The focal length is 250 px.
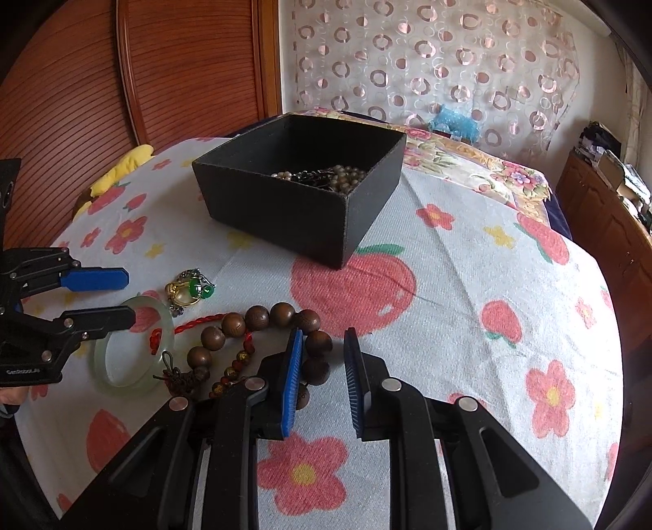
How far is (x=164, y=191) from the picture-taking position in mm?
244

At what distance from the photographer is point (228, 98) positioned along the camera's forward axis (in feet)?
2.909

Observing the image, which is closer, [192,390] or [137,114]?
[192,390]

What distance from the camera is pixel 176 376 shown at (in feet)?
0.346

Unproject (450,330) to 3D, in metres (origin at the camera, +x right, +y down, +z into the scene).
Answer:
(0.074, 0.033, 0.132)

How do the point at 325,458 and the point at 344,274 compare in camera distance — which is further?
the point at 344,274

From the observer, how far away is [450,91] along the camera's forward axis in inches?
51.45

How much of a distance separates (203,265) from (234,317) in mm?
62

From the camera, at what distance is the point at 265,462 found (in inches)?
3.51

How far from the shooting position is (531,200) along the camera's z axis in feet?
2.507

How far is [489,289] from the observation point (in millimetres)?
150

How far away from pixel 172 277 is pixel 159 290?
1.4cm

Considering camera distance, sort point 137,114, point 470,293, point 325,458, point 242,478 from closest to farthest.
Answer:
point 242,478, point 325,458, point 470,293, point 137,114

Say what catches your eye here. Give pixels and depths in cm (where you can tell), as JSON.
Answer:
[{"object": "cloth", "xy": [468, 285], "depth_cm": 15.2}, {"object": "black open box", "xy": [301, 204], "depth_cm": 13.4}, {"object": "yellow plush toy", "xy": [122, 167], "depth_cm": 43.3}, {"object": "pale green jade bangle", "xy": [122, 383]}, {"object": "brown wooden bead bracelet", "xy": [261, 316]}, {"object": "red cord", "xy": [199, 322]}]

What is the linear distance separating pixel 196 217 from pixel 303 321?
150 millimetres

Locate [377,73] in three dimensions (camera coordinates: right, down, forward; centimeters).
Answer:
(40.4, -152.9, 142.8)

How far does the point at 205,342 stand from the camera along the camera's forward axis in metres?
0.119
